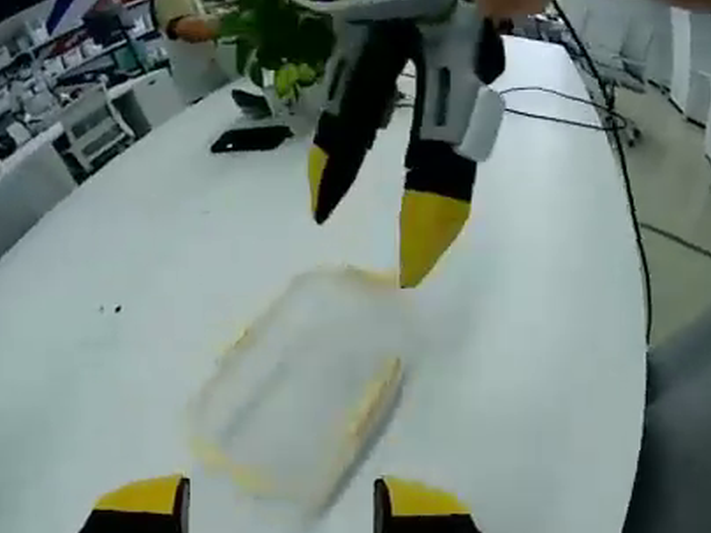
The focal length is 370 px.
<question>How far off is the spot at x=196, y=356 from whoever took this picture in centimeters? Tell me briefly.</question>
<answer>About 34.1 cm.</answer>
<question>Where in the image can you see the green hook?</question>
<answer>I'd need a view that shows the green hook, and this one doesn't.</answer>
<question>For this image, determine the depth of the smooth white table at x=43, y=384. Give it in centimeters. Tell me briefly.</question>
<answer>32.7 cm or so.</answer>
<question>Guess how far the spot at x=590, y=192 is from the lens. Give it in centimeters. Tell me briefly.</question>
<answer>The camera is 46.8 cm from the spot at x=590, y=192.</answer>
